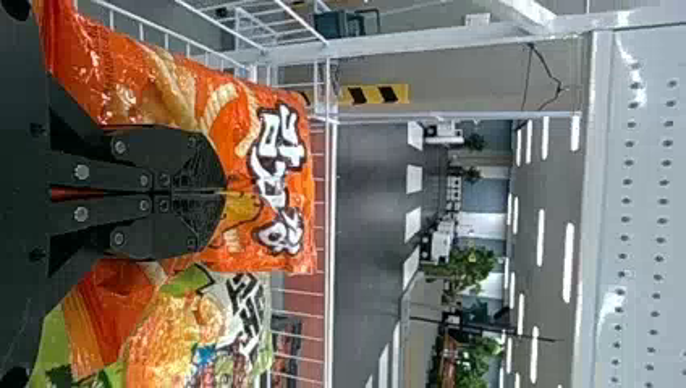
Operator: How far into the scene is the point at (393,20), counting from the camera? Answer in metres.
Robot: 2.020
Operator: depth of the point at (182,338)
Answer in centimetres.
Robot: 26.5
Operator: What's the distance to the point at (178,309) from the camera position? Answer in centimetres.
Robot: 26.5
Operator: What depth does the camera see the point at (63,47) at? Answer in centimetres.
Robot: 17.9
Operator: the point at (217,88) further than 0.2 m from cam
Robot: Yes
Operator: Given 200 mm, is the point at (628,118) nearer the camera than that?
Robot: No
